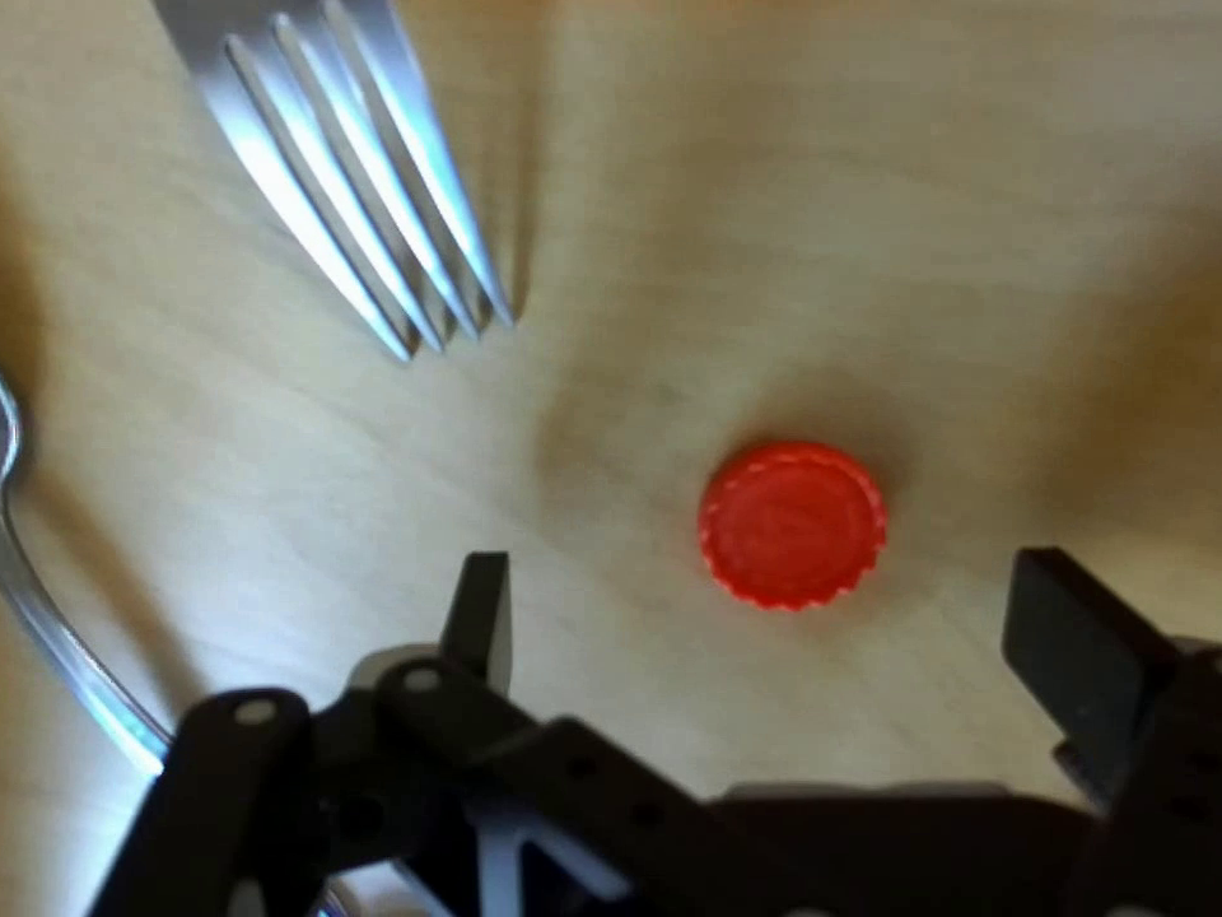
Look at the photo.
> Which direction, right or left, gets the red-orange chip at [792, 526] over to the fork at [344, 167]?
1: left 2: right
1
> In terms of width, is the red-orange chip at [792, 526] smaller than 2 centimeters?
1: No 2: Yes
1
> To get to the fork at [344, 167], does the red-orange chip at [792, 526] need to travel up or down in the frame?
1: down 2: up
2
